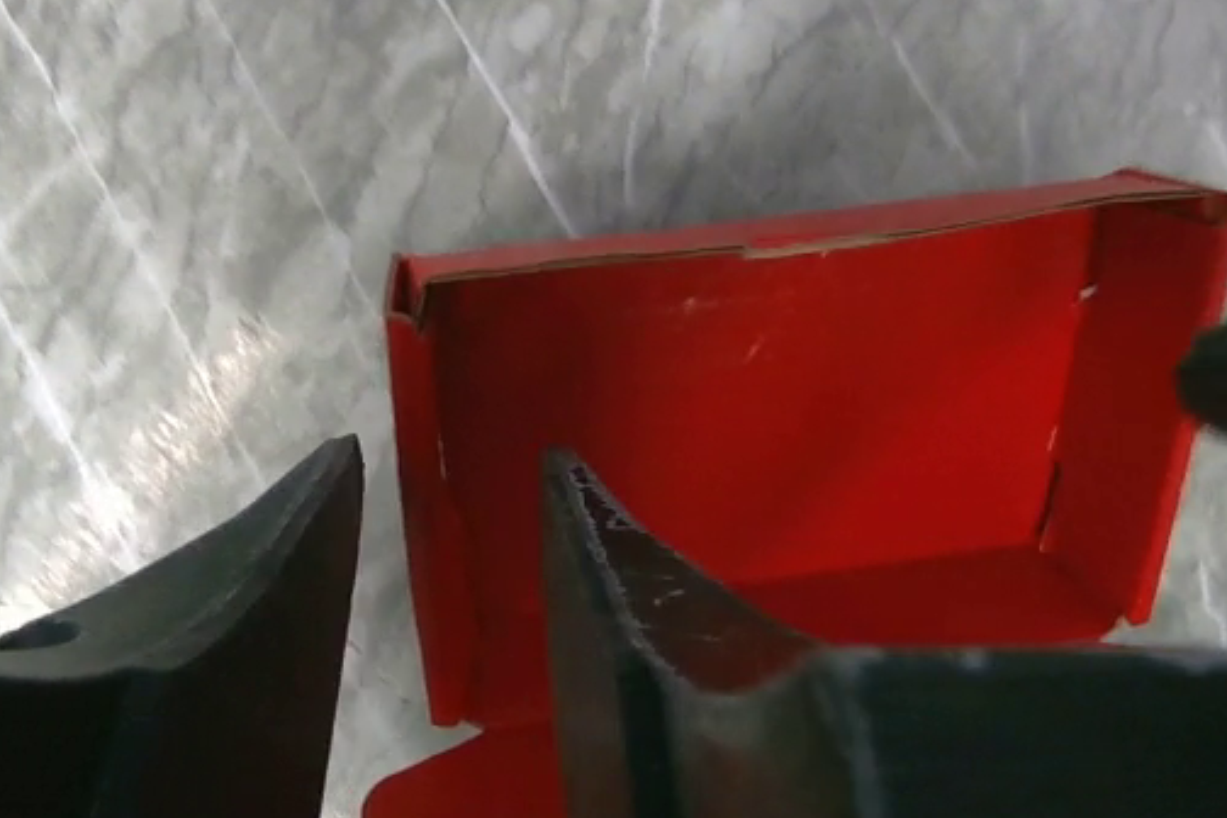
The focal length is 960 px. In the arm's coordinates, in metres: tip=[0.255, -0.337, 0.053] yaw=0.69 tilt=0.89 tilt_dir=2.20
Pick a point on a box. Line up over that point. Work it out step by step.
Box: at (897, 417)
Spot straight below the gripper: (446, 454)
Gap right in the image: about 0.087 m
Gap up in the image: about 0.006 m
Image right, in the arm's axes = (cos(yaw), sin(yaw)) = (cos(0.69), sin(0.69)) = (0.771, 0.637)
Image up, in the arm's axes = (-sin(yaw), cos(yaw)) = (-0.637, 0.771)
Move = gap right * image right + gap up * image up = 0.087 * (0.771, 0.637) + 0.006 * (-0.637, 0.771) = (0.063, 0.060) m
Goal = tip + move = (0.255, -0.337) + (0.063, 0.060) = (0.318, -0.277) m
Length of the move = sqrt(0.063^2 + 0.060^2) = 0.087 m
Lined up already (within 0.02 m)? 0.087 >= 0.02, so no
